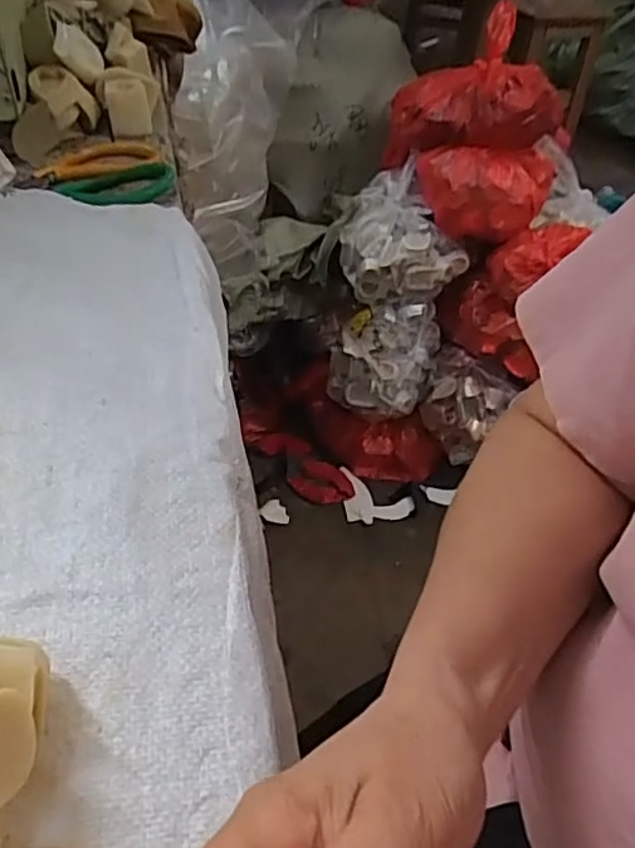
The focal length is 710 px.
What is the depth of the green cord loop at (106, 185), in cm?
58.4
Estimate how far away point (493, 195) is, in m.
1.12
